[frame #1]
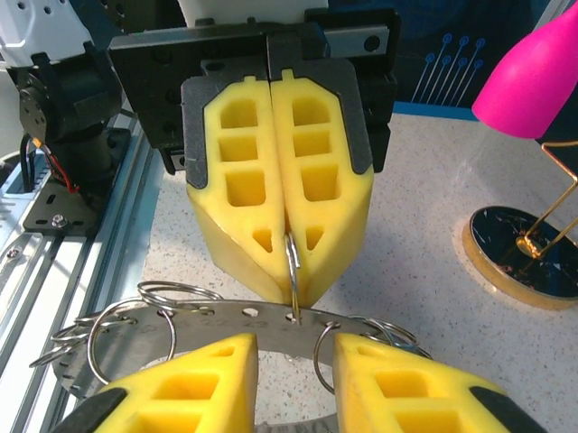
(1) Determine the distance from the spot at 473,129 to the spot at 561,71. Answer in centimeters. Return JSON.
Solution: {"result_cm": 38.8}
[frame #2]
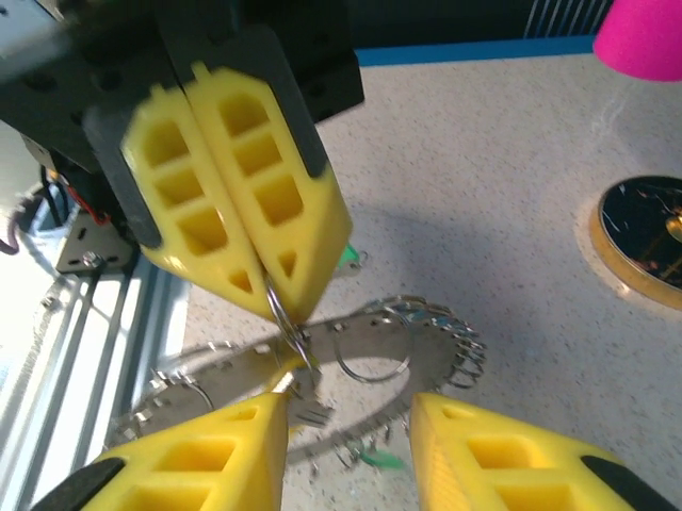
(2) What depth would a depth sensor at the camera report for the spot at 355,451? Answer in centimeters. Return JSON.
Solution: {"result_cm": 28.8}
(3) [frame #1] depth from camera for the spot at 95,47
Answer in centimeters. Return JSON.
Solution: {"result_cm": 33.2}
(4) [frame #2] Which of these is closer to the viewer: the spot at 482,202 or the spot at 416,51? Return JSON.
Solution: {"result": "spot at 482,202"}
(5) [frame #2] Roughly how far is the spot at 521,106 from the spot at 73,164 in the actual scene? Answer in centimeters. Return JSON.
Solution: {"result_cm": 51.4}
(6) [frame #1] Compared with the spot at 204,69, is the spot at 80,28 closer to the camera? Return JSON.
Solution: {"result": false}
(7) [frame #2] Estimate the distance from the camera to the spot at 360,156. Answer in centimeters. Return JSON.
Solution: {"result_cm": 48.2}
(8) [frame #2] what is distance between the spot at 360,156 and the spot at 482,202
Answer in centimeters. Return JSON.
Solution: {"result_cm": 14.6}
